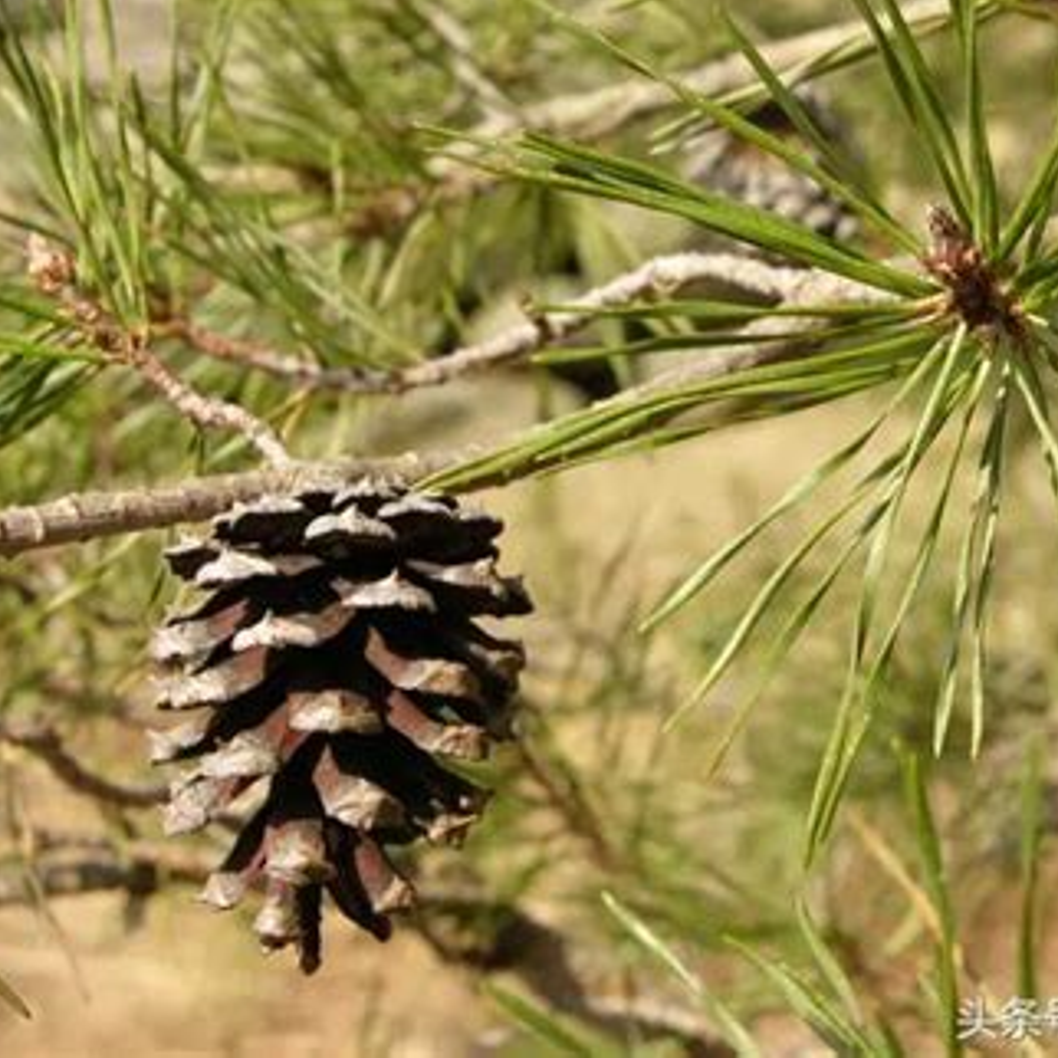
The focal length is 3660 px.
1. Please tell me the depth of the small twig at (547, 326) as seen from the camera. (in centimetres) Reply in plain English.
43.5 cm, roughly.
